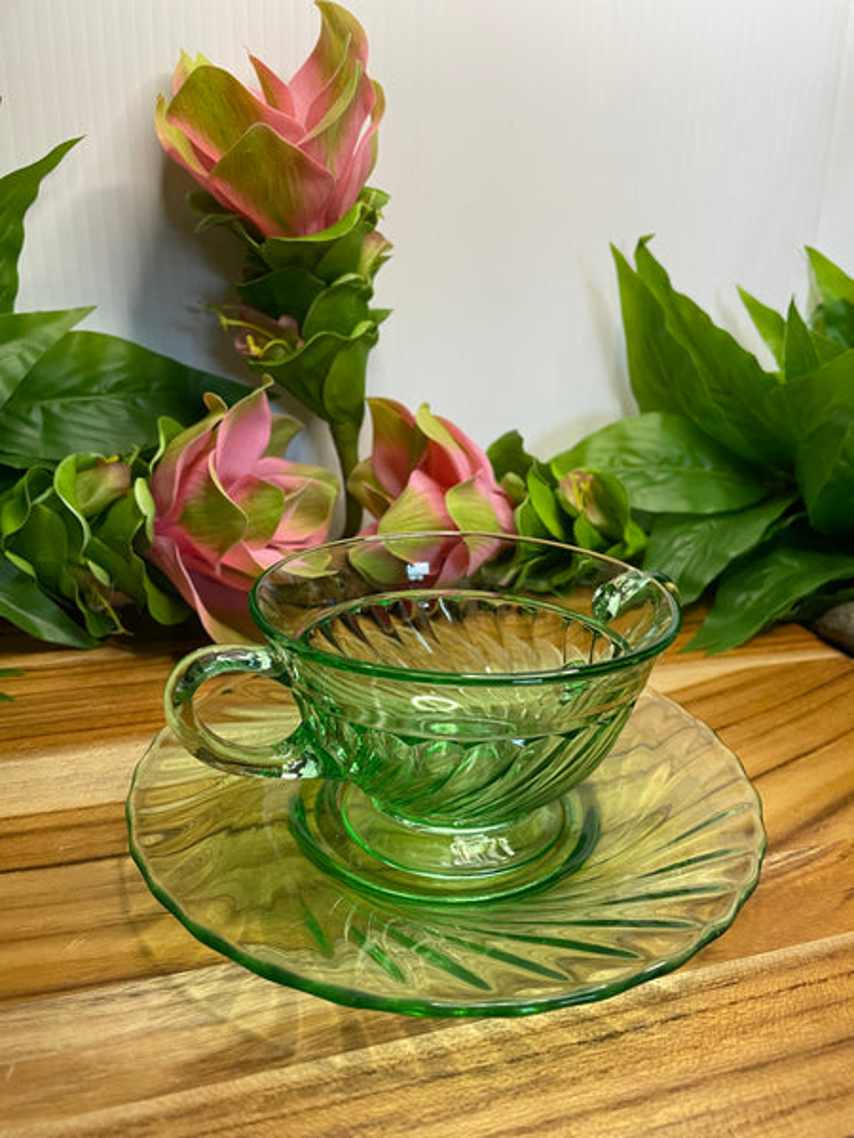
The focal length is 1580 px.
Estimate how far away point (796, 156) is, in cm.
63.4
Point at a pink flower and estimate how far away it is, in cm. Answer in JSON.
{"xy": [234, 509], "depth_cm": 46.0}
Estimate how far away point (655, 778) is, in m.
0.397
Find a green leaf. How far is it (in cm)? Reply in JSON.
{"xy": [693, 365], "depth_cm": 56.0}
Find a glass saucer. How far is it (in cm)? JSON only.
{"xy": [435, 945], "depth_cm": 32.9}
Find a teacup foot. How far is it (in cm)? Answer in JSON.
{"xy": [439, 850], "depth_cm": 37.1}
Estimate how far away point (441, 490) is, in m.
0.504
